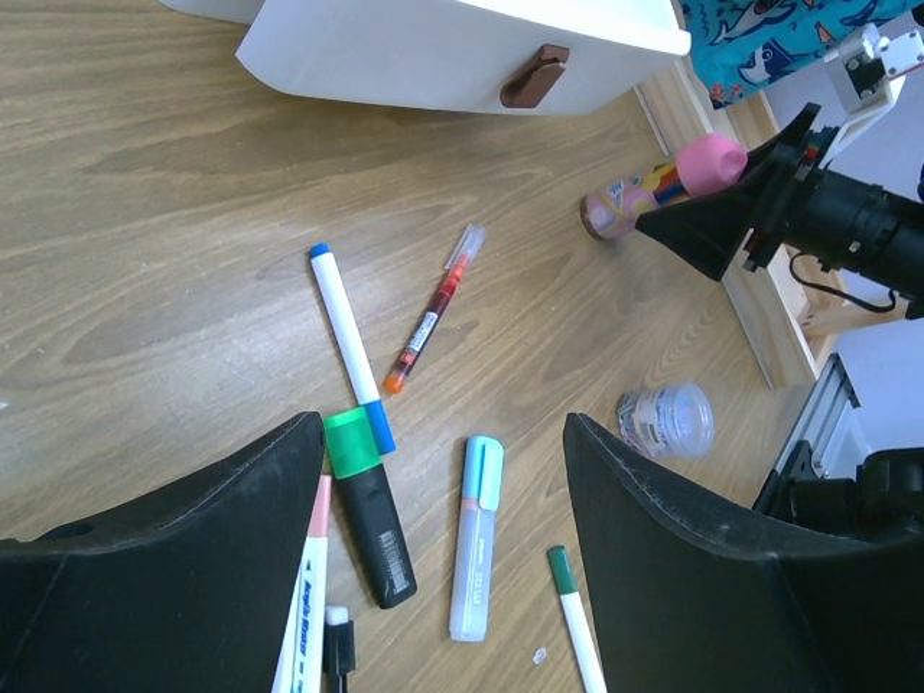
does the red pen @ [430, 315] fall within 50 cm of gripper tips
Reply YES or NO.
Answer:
YES
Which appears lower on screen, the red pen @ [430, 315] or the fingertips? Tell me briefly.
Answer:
The fingertips are lower in the picture.
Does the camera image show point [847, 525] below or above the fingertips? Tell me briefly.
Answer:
In the camera image, point [847, 525] is below the fingertips.
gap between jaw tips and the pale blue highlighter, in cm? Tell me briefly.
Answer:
Distance is 21.1 cm.
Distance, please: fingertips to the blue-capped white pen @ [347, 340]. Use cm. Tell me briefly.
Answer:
Approximately 17.9 cm.
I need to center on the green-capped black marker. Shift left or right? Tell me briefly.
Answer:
It's left for the green-capped black marker.
